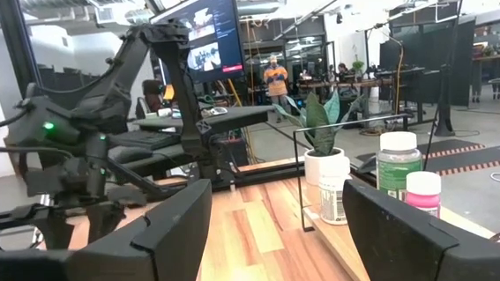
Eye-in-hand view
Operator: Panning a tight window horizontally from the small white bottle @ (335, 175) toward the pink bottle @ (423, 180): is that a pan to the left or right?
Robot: right
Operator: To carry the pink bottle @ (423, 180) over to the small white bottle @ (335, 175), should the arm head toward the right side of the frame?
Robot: no
